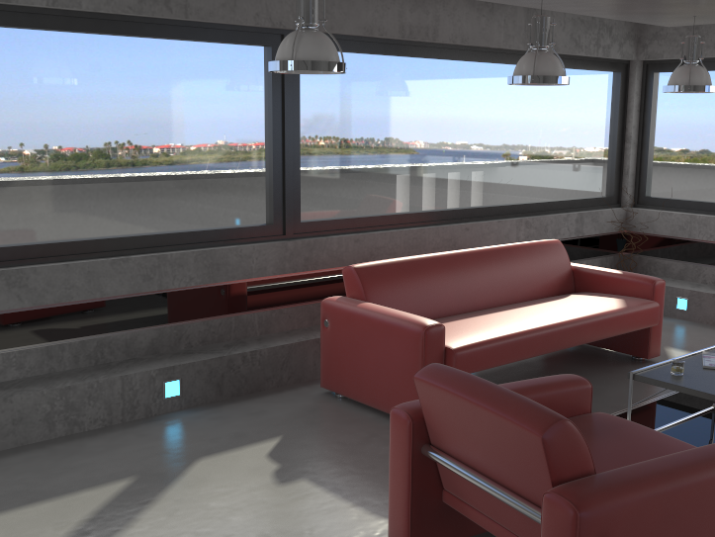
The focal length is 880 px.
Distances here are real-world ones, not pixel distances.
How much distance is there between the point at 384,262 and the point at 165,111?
1.77 m

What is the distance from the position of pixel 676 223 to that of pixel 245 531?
6156mm

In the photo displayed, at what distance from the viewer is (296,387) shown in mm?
6136

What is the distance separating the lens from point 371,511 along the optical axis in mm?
4198

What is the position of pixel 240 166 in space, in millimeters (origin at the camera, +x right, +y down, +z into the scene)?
(-823, -719, 6241)

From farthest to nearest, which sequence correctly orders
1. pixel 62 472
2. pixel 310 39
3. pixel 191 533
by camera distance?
pixel 62 472
pixel 310 39
pixel 191 533

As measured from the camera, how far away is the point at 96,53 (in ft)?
18.0

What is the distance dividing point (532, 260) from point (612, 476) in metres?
4.07

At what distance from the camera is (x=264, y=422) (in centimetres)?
542

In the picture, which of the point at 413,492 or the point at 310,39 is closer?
the point at 413,492

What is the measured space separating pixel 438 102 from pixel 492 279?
5.59 ft

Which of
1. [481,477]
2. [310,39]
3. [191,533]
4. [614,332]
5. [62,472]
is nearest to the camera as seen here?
[481,477]

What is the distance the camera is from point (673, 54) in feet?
27.9

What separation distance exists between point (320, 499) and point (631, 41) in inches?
247

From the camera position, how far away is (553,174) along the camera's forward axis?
8461mm

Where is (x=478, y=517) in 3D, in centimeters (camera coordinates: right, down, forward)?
(49, 101, 351)

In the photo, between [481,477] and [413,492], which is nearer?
[481,477]

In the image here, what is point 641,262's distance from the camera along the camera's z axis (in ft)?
29.5

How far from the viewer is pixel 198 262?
5959 mm

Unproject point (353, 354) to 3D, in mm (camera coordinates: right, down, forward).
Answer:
(-24, 556, 5653)

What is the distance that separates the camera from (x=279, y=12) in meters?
6.09

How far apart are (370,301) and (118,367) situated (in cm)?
166

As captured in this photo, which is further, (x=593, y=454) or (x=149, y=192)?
(x=149, y=192)
